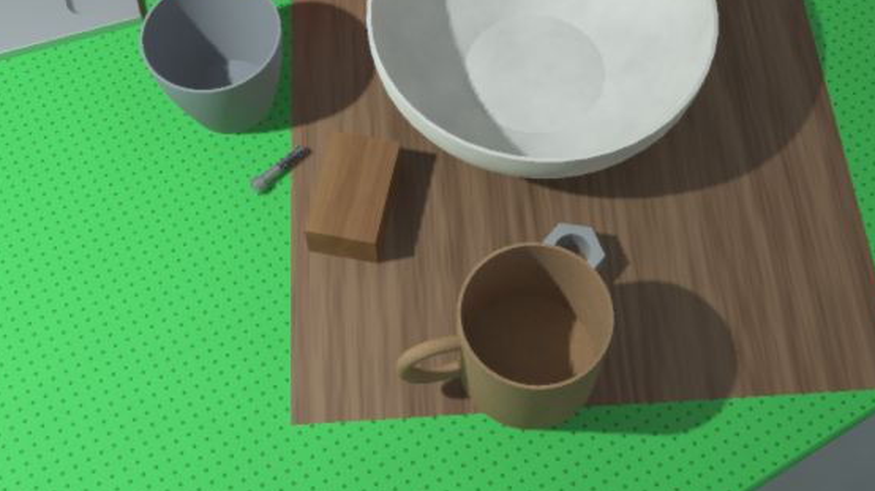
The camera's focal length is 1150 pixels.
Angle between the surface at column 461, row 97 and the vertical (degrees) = 65 degrees
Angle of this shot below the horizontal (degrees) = 65 degrees
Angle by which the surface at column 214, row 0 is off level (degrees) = 82 degrees
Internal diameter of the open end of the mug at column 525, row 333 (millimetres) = 89 millimeters
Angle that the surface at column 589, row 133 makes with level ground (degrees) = 27 degrees
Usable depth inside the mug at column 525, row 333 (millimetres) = 80 millimeters
